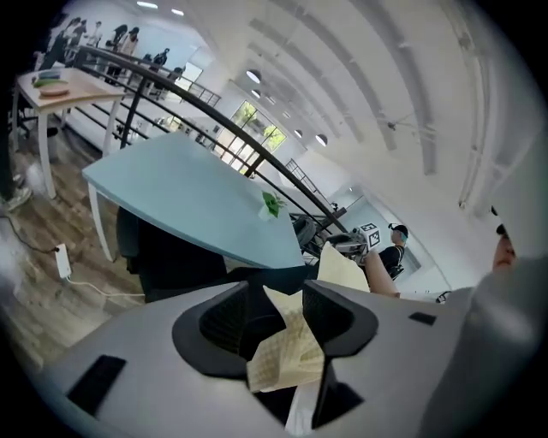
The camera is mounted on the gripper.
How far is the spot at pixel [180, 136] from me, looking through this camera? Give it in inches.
Around 30 in.
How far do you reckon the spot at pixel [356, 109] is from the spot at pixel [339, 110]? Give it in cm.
Best guess: 86 cm.
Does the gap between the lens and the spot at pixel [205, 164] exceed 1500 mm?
no
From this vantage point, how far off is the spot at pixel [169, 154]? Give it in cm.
Roughly 57 cm.
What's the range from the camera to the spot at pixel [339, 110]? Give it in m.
Its depth is about 3.64 m.
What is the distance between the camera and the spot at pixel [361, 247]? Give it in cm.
Estimated at 41 cm.
